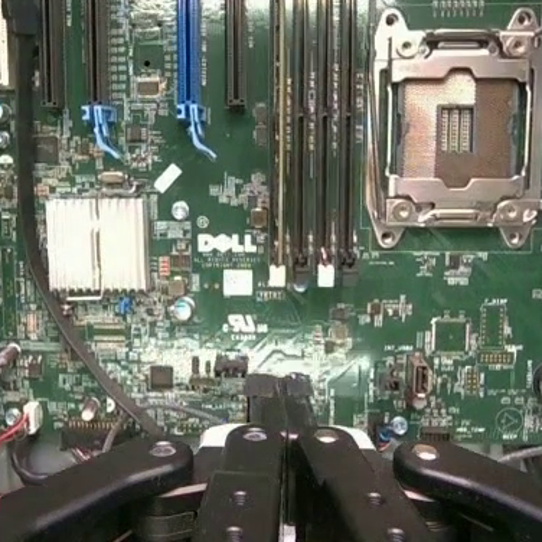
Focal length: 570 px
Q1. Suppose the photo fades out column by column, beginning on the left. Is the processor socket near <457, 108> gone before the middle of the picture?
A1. No.

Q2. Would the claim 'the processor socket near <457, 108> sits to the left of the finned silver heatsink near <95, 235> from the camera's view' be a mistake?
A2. Yes.

